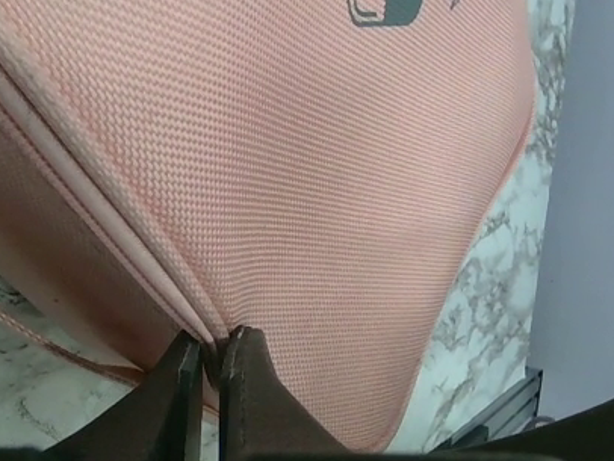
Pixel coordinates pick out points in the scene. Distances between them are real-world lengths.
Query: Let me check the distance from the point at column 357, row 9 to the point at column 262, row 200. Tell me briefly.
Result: Just about 0.065 metres.
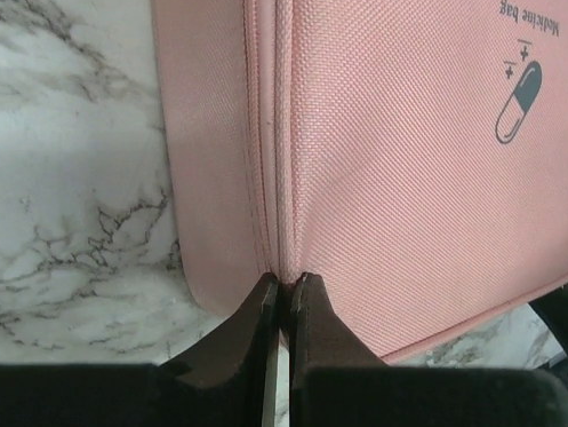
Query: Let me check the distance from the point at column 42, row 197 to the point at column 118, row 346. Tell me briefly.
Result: Just about 0.073 metres.
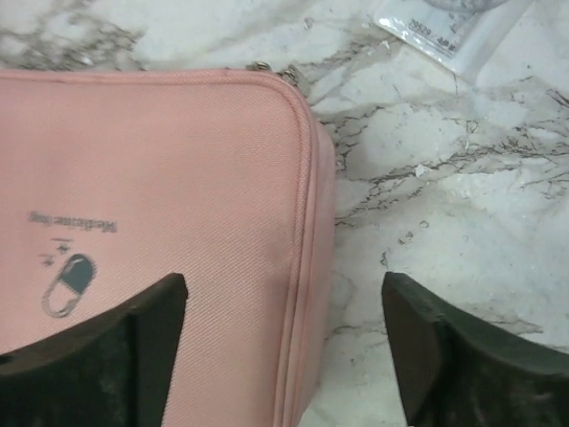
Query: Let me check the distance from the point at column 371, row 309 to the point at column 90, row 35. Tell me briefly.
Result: Just about 0.311 metres.
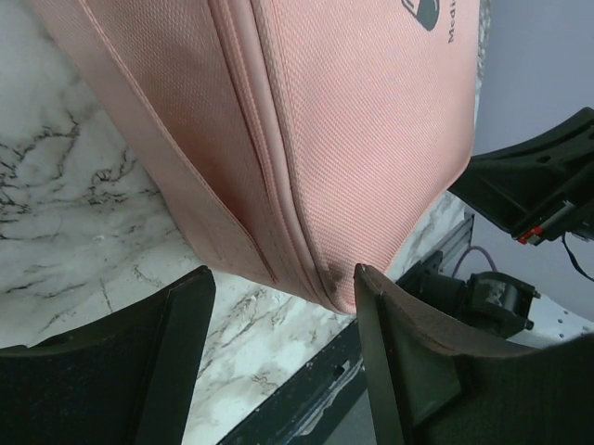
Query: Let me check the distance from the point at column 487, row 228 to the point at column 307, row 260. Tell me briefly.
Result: Just about 0.757 metres.
